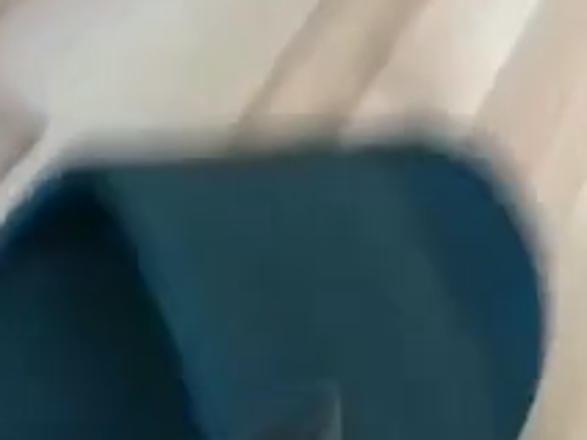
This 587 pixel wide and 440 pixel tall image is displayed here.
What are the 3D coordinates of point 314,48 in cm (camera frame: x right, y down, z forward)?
(0.7, -4.8, 25.9)

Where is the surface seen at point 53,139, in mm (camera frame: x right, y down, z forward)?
(-54, -18, 216)

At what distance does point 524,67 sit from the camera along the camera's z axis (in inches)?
11.51

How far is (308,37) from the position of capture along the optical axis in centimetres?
25.9

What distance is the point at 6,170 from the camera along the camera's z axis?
20.9 cm

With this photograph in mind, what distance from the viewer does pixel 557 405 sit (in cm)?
24.6

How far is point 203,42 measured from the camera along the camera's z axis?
0.24 metres

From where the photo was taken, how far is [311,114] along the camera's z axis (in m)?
0.25

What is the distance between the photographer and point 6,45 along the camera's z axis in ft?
0.72

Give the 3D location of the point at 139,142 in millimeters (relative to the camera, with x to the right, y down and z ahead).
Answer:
(-36, -18, 225)

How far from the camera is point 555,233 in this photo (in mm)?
271

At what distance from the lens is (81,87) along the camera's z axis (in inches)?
8.85
